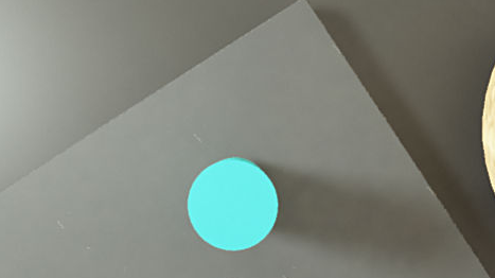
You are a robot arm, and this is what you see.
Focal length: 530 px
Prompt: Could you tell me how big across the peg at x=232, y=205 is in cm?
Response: approx. 2.3 centimetres

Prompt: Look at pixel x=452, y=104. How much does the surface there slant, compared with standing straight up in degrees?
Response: approx. 90 degrees

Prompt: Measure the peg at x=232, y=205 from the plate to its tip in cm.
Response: approx. 5.4 centimetres

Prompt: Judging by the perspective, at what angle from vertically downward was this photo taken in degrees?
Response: approx. 1 degree

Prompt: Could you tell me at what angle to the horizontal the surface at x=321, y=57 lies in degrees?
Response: approx. 0 degrees

